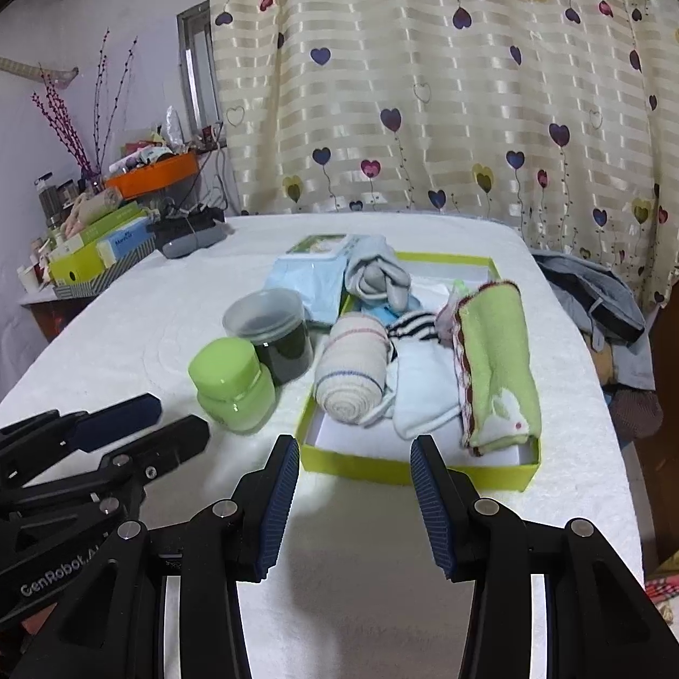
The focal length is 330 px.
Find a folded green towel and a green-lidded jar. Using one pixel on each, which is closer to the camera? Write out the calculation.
Folded green towel: pixel (502, 361), depth ~ 19.0 cm
Green-lidded jar: pixel (232, 385), depth ~ 21.2 cm
Compare the depths: 19.0 < 21.2
Closer to the camera: folded green towel
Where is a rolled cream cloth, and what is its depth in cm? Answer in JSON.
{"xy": [351, 364], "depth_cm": 20.6}
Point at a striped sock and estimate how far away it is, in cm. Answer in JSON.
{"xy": [415, 323], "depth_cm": 26.7}
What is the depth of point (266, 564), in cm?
6.9
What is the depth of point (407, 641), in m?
0.126
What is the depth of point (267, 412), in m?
0.258
